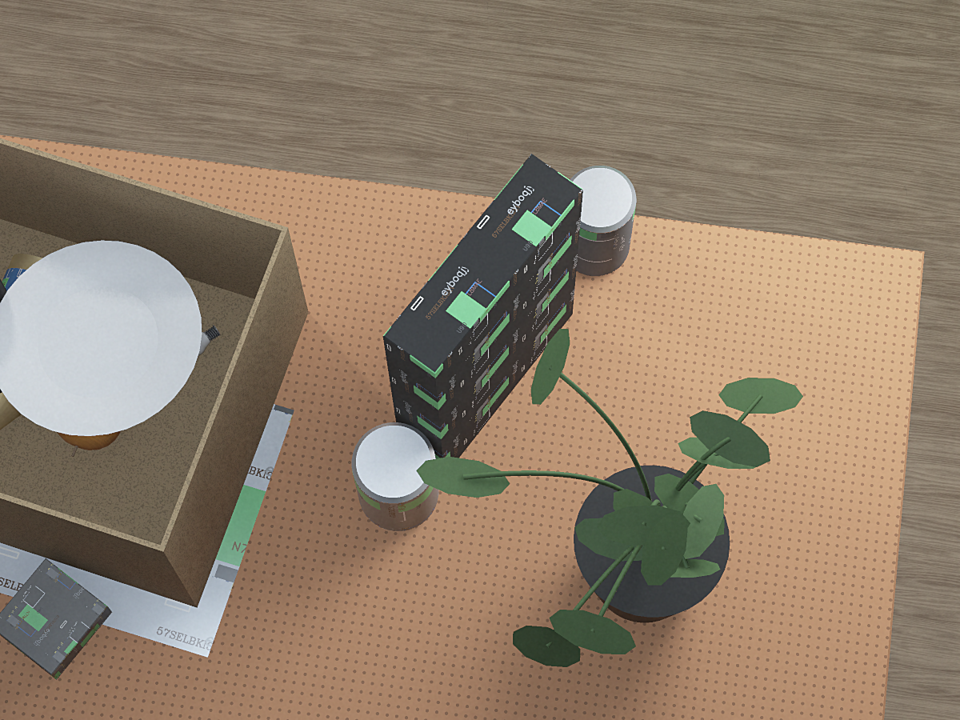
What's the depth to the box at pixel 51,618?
2.08 meters
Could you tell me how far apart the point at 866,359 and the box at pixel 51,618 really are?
0.79 meters
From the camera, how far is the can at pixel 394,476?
2.03 meters
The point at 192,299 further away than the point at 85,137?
No
